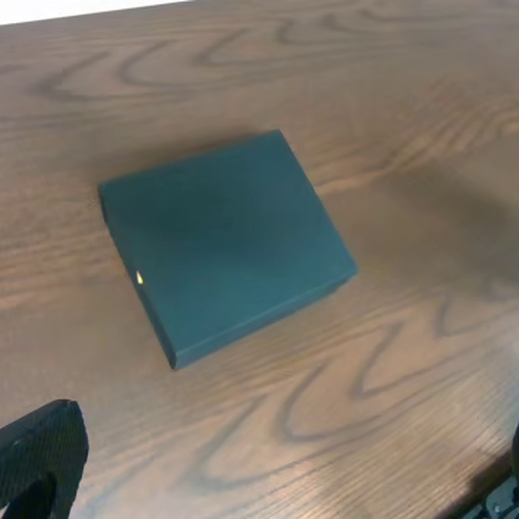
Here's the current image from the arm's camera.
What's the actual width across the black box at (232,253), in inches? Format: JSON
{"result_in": 8.0}
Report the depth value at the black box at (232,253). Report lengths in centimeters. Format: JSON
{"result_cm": 45.1}
